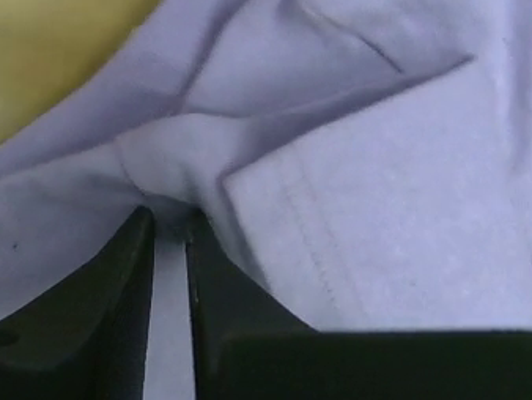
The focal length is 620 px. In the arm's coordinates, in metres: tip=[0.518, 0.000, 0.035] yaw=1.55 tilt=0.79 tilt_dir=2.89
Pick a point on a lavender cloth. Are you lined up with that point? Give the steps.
Lavender cloth: at (425, 155)
Going straight down, the gripper lands at: (166, 223)
Error right in the picture ~ 0.064 m
Error up in the picture ~ 0.015 m
Picture right, in the arm's axes = (cos(yaw), sin(yaw)) = (cos(1.55), sin(1.55)) = (0.021, 1.000)
Picture up, in the arm's axes = (-sin(yaw), cos(yaw)) = (-1.000, 0.021)
Move = error right * picture right + error up * picture up = 0.064 * (0.021, 1.000) + 0.015 * (-1.000, 0.021) = (-0.014, 0.064) m
Goal = tip + move = (0.518, 0.000) + (-0.014, 0.064) = (0.504, 0.064) m
Length of the move = sqrt((-0.014)**2 + 0.064**2) = 0.066 m
Lined up (within 0.02 m)? 0.066 >= 0.02, so no
